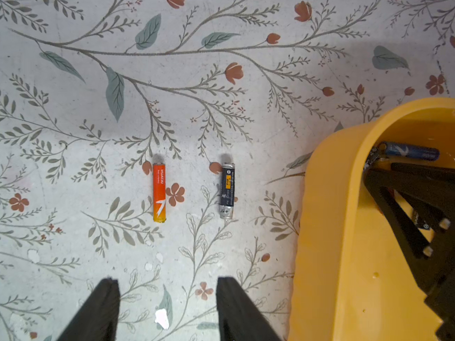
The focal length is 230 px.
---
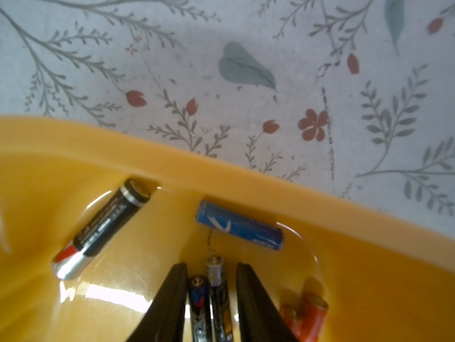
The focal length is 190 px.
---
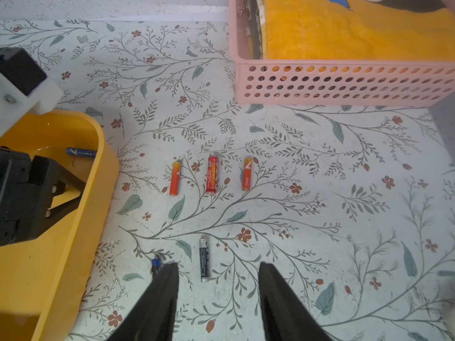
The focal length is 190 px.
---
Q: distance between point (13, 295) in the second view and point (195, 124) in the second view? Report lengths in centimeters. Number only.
10

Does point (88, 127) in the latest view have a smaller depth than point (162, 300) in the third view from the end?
No.

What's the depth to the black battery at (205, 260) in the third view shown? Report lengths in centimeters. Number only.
22

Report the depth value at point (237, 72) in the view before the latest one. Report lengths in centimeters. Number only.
10

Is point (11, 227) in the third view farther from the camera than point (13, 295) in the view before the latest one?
Yes.

